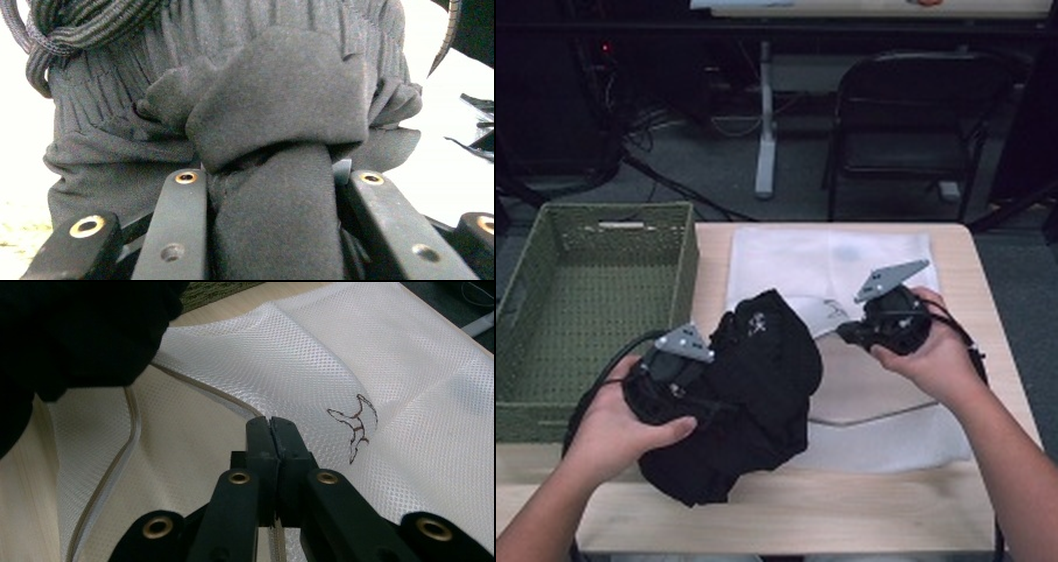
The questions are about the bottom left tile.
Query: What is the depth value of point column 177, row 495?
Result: ~21 cm.
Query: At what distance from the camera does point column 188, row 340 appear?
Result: ~27 cm.
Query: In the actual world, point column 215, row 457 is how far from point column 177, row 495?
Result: ~4 cm.
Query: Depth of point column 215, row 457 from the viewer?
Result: ~23 cm.
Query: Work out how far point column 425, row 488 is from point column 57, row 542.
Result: ~32 cm.
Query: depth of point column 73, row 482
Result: ~21 cm.
